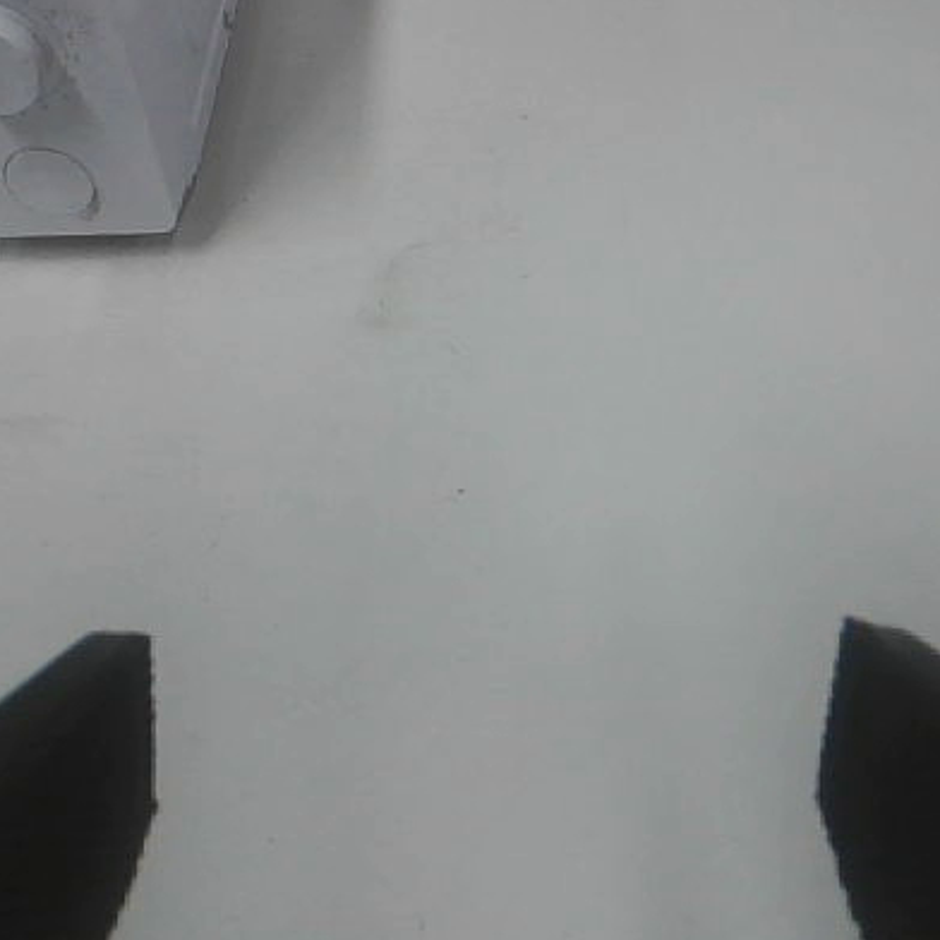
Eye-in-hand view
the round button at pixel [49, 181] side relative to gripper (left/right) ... Left
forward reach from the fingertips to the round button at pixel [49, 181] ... 0.400 m
